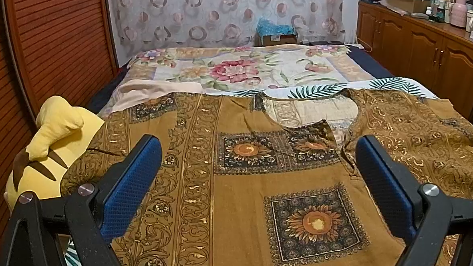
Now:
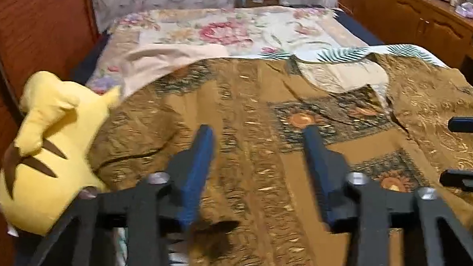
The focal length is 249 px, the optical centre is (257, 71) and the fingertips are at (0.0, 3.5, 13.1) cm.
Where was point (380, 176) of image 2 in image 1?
[306, 209]
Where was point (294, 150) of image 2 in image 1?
[227, 173]
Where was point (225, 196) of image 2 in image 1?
[156, 198]
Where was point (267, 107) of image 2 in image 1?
[218, 136]
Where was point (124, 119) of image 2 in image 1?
[100, 136]
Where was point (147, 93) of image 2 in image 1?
[121, 118]
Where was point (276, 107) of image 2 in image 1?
[227, 137]
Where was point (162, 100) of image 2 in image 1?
[131, 123]
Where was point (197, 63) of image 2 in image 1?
[167, 96]
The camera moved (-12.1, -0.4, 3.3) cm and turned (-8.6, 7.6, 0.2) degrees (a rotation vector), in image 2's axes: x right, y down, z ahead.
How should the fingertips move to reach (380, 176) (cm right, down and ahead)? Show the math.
In image 1: (306, 209)
Lens distortion: too large to triangulate
Depth by eye ~ 24.3 cm
Right of the camera ~ 14.2 cm
Down from the camera ~ 12.1 cm
Offset = (right, down, depth) - fingertips = (14.2, 12.1, 24.3) - (0.0, 3.5, 13.1) = (14.2, 8.6, 11.2) cm
Would closing now pinch that exact spot? no
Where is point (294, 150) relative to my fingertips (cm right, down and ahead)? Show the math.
In image 1: (227, 173)
Lens distortion: small
With the camera's turn undone = (227, 173) rotated by (8.6, -7.6, -0.2) degrees = (195, 134)
Disparity in x = 195 - 294 = -99 px
Pixels from centre = 195 - 257 = -62 px
Depth = (focal length * move right - pixels from centre * move ahead) / disparity = (249 * (-12.1) - (-62) * 3.3) / (-99) = (-3012.9 - (-204.6)) / (-99) = -2808.3 / (-99) = 28.4 cm
Right of the camera ~ 4.4 cm
Down from the camera ~ 9.3 cm
Offset = (right, down, depth) - fingertips = (4.4, 9.3, 28.4) - (0.0, 3.5, 13.1) = (4.4, 5.8, 15.3) cm
Would closing now pinch that exact spot? no
